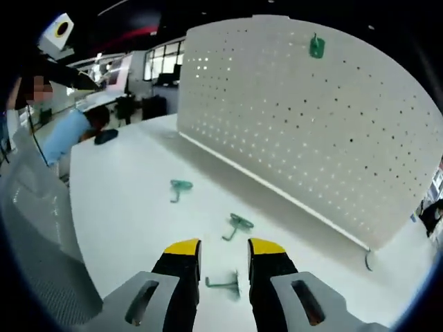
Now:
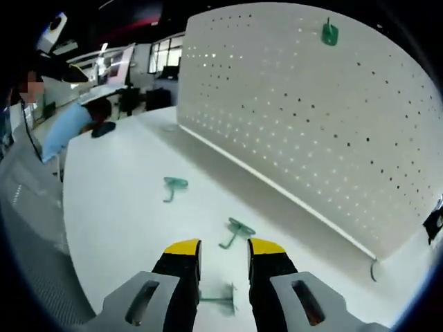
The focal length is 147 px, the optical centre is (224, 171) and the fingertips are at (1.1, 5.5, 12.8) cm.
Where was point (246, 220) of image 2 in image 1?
[245, 215]
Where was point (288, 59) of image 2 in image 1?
[280, 70]
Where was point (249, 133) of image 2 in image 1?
[245, 139]
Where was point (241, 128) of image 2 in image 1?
[238, 135]
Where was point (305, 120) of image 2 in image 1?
[295, 126]
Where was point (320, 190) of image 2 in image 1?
[311, 187]
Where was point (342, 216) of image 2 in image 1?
[333, 210]
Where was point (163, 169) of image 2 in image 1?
[167, 174]
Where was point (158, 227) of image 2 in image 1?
[165, 225]
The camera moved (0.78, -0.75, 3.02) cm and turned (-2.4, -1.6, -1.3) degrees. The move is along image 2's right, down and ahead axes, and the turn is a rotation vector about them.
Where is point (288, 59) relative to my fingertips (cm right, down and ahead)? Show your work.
Same point in image 1: (280, 70)
Lens distortion: too large to triangulate
Depth ≈ 16.8 cm
Right of the camera ≈ 10.5 cm
Down from the camera ≈ -18.2 cm
From the fingertips = (right, down, depth) − fingertips = (10.5, -18.2, 16.8) − (1.1, 5.5, 12.8) = (9.4, -23.7, 4.0) cm
Between the fingers? no
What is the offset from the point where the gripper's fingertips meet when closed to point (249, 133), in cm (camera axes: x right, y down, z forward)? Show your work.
Same point in image 1: (245, 139)
Lens distortion: small
Without the rotation = (245, 139) rotated by (2.4, 1.6, 1.3) degrees = (250, 133)
Parallax in x = 250 − 249 = 1 px, too small to triangulate
Depth ≈ 28.6 cm
Right of the camera ≈ 5.1 cm
Down from the camera ≈ -7.6 cm
From the fingertips = (right, down, depth) − fingertips = (5.1, -7.6, 28.6) − (1.1, 5.5, 12.8) = (4.0, -13.1, 15.8) cm
Between the fingers? no
